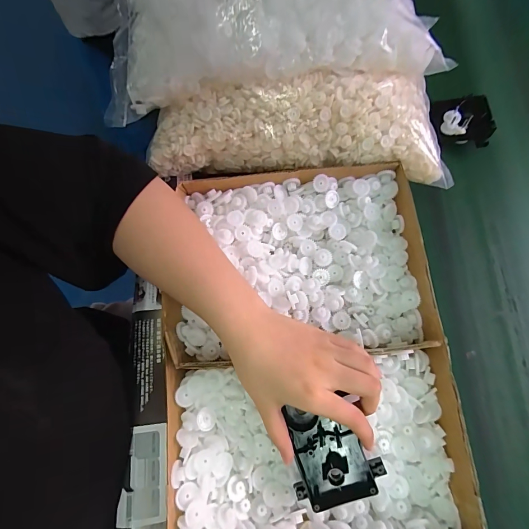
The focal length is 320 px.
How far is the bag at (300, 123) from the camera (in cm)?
35.9
